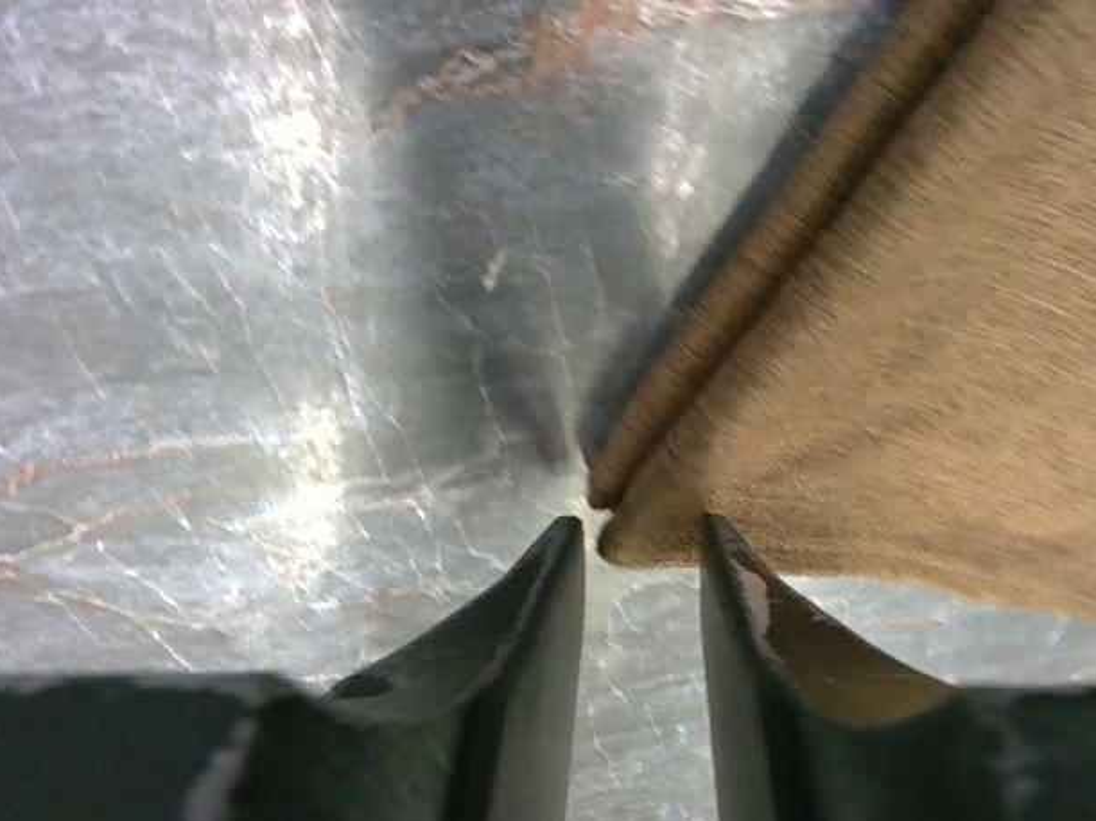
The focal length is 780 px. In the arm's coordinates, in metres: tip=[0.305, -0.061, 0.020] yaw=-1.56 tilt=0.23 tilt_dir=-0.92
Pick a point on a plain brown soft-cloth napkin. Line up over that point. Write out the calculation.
Plain brown soft-cloth napkin: at (1019, 389)
Going straight down, the gripper lands at: (635, 513)
Error right in the picture ≈ 0.077 m
Error up in the picture ≈ 0.017 m
Picture right, in the arm's axes = (cos(yaw), sin(yaw)) = (cos(-1.56), sin(-1.56)) = (0.011, -1.000)
Picture up, in the arm's axes = (-sin(yaw), cos(yaw)) = (1.000, 0.011)
Move = error right × picture right + error up × picture up = 0.077 × (0.011, -1.000) + 0.017 × (1.000, 0.011) = (0.018, -0.077) m
New position = tip + move = (0.305, -0.061) + (0.018, -0.077) = (0.323, -0.138) m
Length of the move = √(0.018² + (-0.077)²) = 0.079 m
Lined up before the move (within 0.02 m)? 0.079 ≥ 0.02, so no
